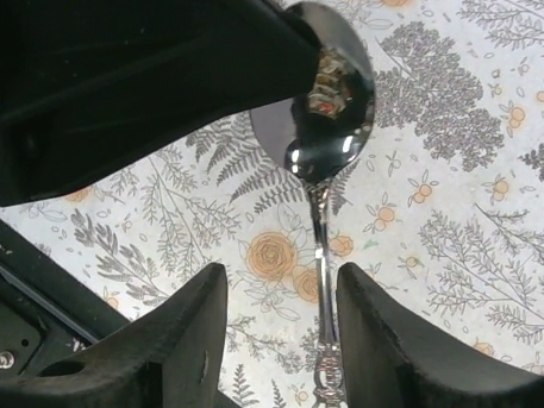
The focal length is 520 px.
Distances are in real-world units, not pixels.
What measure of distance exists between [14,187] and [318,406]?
0.362m

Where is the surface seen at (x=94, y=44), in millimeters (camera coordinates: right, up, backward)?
(-34, 31, -100)

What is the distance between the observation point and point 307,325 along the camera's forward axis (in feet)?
1.361

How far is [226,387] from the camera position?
418mm

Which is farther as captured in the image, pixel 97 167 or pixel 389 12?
pixel 389 12

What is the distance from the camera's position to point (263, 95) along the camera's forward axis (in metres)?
0.127

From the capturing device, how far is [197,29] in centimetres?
10.5

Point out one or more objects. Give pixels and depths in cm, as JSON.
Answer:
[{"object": "shiny silver spoon", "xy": [329, 120], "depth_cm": 14.1}]

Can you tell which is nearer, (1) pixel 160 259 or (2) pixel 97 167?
(2) pixel 97 167

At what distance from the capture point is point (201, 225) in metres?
0.423

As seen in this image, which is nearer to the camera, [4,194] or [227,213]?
[4,194]

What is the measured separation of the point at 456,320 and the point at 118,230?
28.4 centimetres

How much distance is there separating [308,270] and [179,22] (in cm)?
33.0

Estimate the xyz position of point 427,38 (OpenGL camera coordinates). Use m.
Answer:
(0.126, 0.134, -0.414)

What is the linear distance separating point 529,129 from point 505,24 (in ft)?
0.284

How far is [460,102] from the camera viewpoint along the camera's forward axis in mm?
411

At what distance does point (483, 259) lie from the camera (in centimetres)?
40.7

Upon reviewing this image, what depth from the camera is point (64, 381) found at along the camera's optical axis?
6.8 cm
